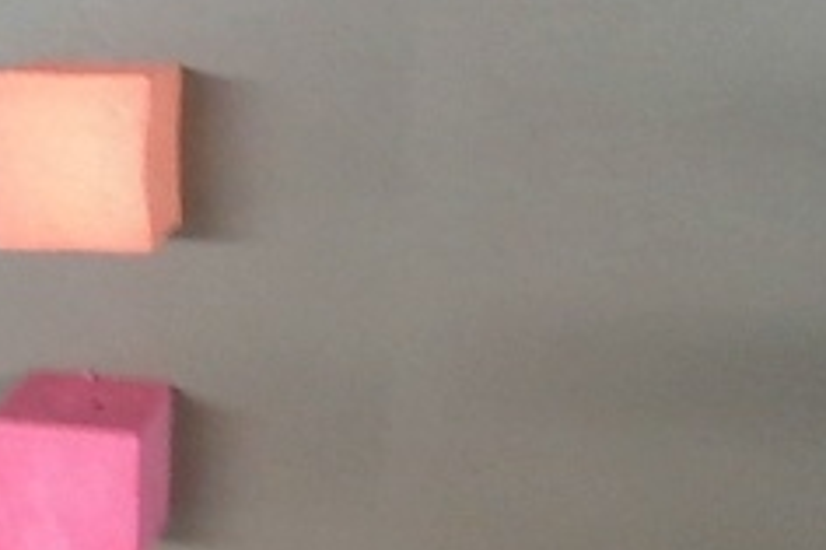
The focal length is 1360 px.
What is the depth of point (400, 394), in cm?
54.5
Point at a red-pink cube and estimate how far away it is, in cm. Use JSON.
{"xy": [75, 439], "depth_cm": 50.1}
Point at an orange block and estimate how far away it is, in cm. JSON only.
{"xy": [82, 134], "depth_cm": 47.1}
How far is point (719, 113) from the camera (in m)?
0.507
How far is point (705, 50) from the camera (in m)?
0.503
